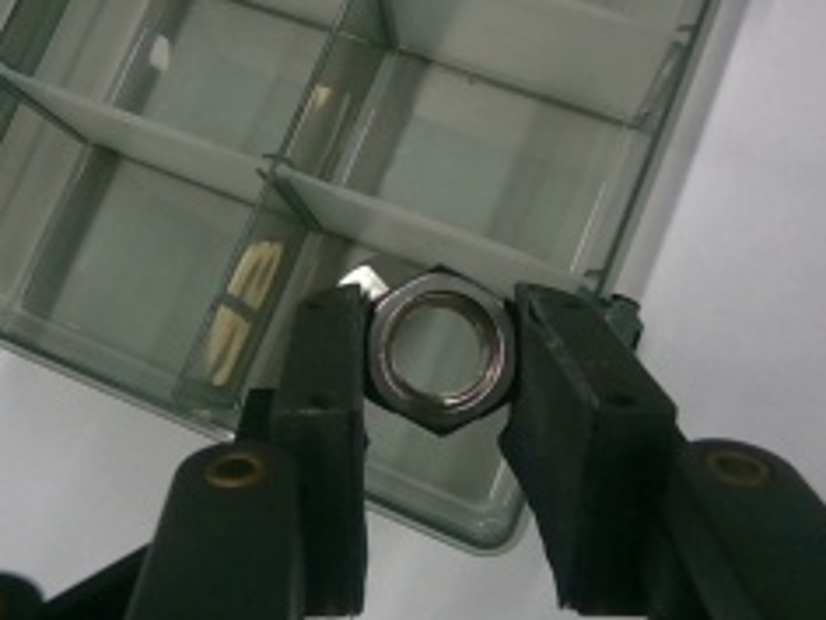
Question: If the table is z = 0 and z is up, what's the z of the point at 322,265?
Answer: Approximately 0 mm.

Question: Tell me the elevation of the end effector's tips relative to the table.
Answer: Approximately 63 mm.

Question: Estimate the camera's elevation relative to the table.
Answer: Approximately 175 mm.

